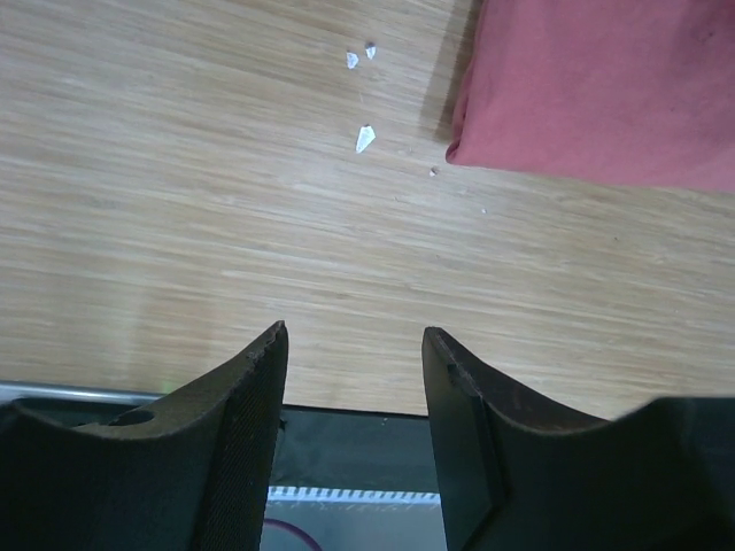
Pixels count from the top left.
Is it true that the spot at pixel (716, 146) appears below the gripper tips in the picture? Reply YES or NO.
NO
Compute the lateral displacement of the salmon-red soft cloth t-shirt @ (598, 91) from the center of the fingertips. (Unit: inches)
5.0 inches to the right
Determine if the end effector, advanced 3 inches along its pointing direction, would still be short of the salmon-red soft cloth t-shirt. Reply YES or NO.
YES
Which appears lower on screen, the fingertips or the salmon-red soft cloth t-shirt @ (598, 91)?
the fingertips
